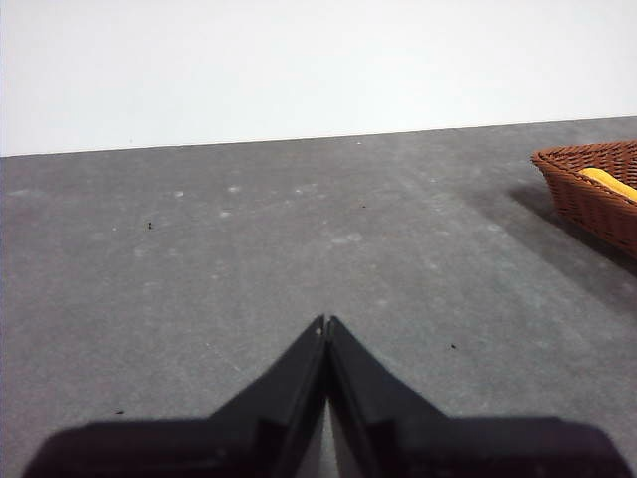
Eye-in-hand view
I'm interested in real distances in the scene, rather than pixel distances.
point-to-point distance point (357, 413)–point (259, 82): 68.9 centimeters
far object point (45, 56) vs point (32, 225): Point (45, 56)
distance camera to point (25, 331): 32.9 centimeters
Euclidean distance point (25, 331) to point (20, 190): 29.8 centimeters
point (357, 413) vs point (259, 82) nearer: Point (357, 413)
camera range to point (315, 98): 73.8 centimeters
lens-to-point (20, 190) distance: 55.4 centimeters
